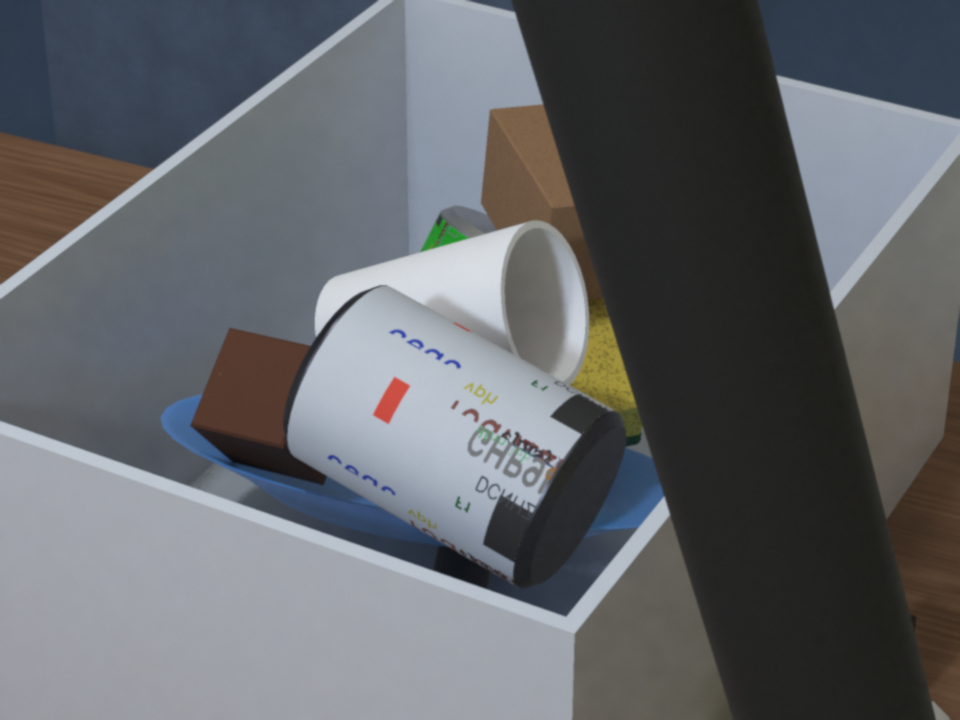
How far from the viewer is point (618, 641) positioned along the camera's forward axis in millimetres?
879

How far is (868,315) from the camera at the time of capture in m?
1.049

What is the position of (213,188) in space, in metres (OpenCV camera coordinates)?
(-0.119, -0.076, 1.131)

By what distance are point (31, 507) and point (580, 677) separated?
0.742 ft

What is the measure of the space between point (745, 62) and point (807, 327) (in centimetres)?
7.4

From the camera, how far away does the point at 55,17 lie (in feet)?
8.794

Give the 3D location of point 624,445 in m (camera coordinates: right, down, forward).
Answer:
(0.054, 0.032, 0.947)

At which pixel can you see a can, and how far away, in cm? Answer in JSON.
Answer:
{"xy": [453, 434], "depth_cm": 90.9}

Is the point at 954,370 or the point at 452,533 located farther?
the point at 954,370

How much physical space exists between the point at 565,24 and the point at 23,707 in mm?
535

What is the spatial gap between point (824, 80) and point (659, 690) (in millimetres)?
2393

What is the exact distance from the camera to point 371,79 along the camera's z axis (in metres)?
1.236

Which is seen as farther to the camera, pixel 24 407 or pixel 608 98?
pixel 24 407

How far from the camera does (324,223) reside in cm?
123.3

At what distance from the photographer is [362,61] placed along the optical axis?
1223 millimetres

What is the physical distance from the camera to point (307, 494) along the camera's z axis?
0.978 metres

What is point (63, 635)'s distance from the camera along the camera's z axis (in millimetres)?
974

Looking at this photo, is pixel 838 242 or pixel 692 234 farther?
pixel 838 242
